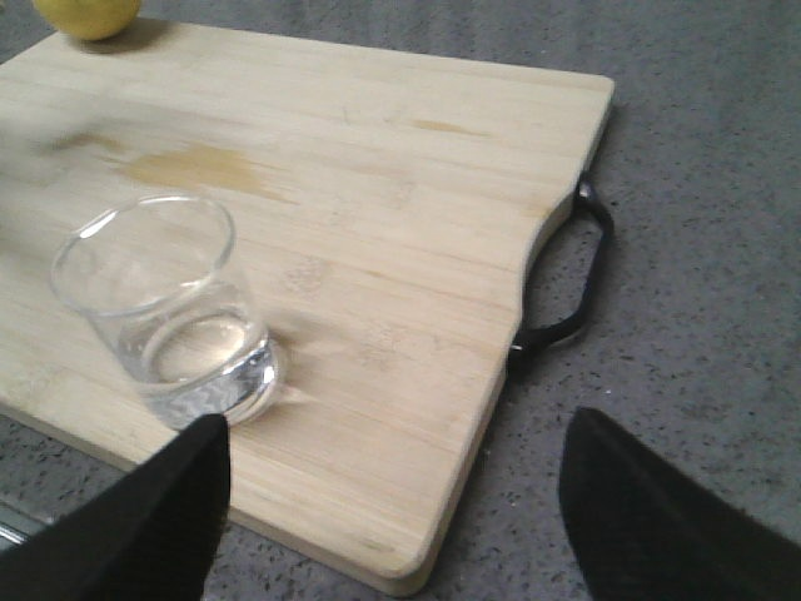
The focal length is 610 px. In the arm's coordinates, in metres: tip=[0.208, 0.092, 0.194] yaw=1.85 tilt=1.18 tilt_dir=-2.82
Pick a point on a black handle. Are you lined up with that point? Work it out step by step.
Black handle: at (530, 341)
Spot straight below the gripper: (436, 582)
Gap right in the picture ≈ 0.038 m
Gap up in the picture ≈ 0.079 m
Picture right, in the arm's axes = (cos(yaw), sin(yaw)) = (cos(1.85), sin(1.85)) = (-0.276, 0.961)
Picture up, in the arm's axes = (-sin(yaw), cos(yaw)) = (-0.961, -0.276)
Move = gap right × picture right + gap up × picture up = 0.038 × (-0.276, 0.961) + 0.079 × (-0.961, -0.276) = (-0.086, 0.015) m
New position = tip + move = (0.208, 0.092) + (-0.086, 0.015) = (0.122, 0.107) m
Length of the move = √((-0.086)² + 0.015²) = 0.087 m
Lined up (within 0.02 m)? 0.087 ≥ 0.02, so no
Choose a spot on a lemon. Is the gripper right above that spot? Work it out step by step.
Lemon: at (88, 19)
Spot straight below the gripper: (436, 582)
Gap right in the picture ≈ -0.187 m
Gap up in the picture ≈ 0.327 m
Picture right, in the arm's axes = (cos(yaw), sin(yaw)) = (cos(1.85), sin(1.85)) = (-0.276, 0.961)
Picture up, in the arm's axes = (-sin(yaw), cos(yaw)) = (-0.961, -0.276)
Move = gap right × picture right + gap up × picture up = -0.187 × (-0.276, 0.961) + 0.327 × (-0.961, -0.276) = (-0.263, -0.270) m
New position = tip + move = (0.208, 0.092) + (-0.263, -0.270) = (-0.055, -0.178) m
Length of the move = √((-0.263)² + (-0.270)²) = 0.377 m
Lined up (within 0.02 m)? 0.377 ≥ 0.02, so no
